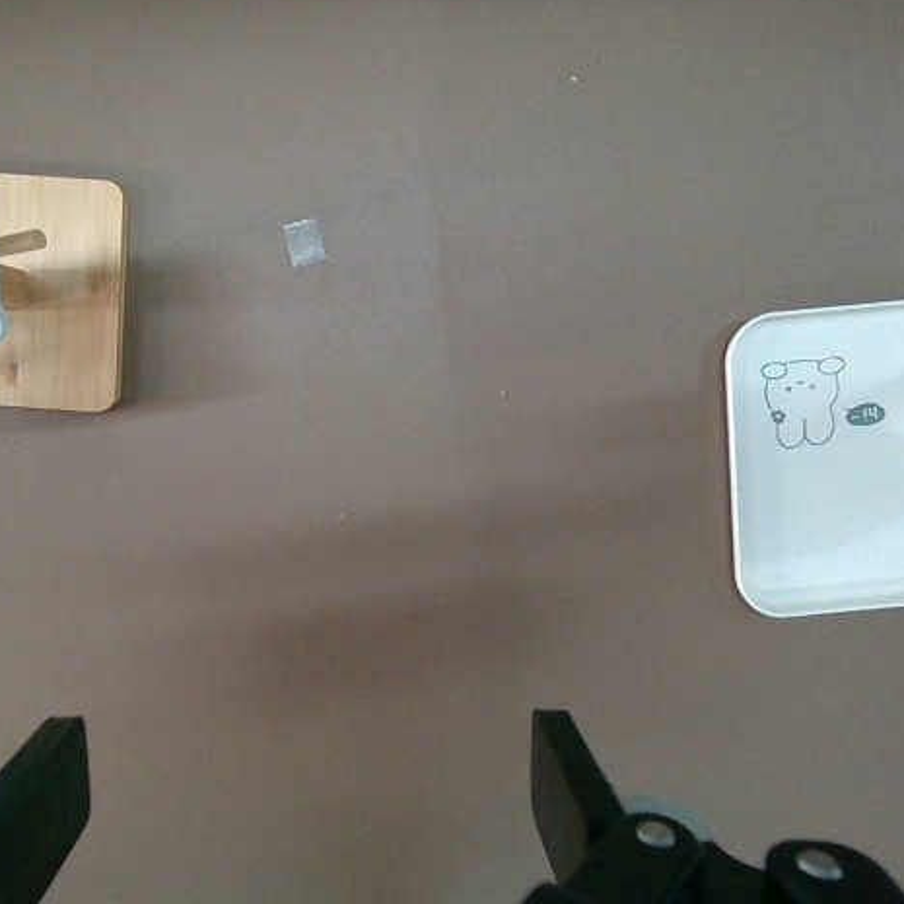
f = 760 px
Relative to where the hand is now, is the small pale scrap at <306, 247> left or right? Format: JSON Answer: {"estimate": "left"}
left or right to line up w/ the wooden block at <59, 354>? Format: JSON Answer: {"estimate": "left"}
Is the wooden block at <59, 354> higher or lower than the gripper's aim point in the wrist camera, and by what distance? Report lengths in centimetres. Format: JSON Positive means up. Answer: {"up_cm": 9.4}
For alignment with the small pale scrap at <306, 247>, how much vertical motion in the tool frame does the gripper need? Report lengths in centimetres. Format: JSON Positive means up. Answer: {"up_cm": 16.8}
